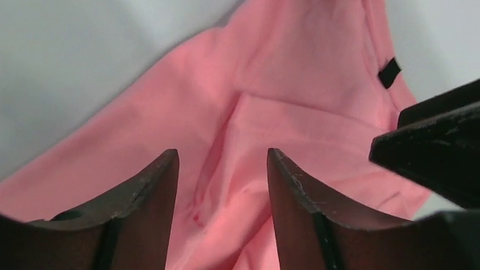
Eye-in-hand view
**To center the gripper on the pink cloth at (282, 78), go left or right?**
Right

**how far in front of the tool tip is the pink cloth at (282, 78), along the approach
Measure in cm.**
7.4 cm

